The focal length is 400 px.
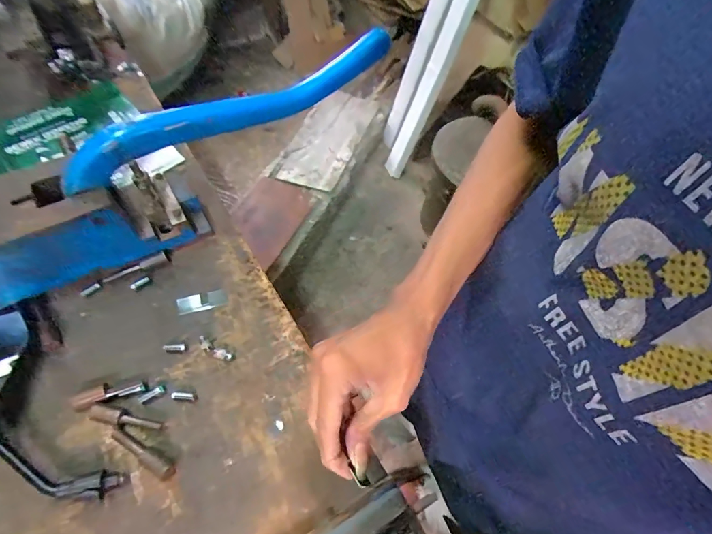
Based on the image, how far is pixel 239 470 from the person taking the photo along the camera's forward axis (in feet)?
1.424

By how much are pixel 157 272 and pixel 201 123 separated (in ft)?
0.699

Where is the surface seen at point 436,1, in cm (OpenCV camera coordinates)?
(28.2, -93.2, 139.5)

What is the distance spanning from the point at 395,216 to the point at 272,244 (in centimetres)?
51.3

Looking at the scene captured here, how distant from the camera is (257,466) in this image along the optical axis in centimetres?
43.6

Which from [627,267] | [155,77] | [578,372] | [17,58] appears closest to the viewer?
[627,267]

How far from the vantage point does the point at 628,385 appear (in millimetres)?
195

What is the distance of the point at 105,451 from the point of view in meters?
0.438

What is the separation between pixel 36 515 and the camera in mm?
409

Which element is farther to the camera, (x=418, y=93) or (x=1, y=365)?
(x=418, y=93)

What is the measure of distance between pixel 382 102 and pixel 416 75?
0.425 metres

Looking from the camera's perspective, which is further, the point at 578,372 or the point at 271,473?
the point at 271,473

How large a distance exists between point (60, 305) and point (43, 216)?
0.133m

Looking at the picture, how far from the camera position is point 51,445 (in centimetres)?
44.4

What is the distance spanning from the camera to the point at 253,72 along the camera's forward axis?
8.288ft

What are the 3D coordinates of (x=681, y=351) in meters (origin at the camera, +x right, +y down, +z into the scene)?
(0.135, 0.035, 0.165)

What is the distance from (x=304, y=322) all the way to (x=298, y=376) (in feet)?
2.531

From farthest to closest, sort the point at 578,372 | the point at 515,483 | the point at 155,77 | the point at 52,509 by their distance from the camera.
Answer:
the point at 155,77 → the point at 52,509 → the point at 515,483 → the point at 578,372

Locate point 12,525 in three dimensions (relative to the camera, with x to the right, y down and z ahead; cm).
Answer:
(-35.1, 26.4, 40.6)

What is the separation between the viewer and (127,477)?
424mm

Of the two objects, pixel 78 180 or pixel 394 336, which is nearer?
pixel 394 336

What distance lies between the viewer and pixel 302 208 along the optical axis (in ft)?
4.964

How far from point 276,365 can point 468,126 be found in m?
1.155
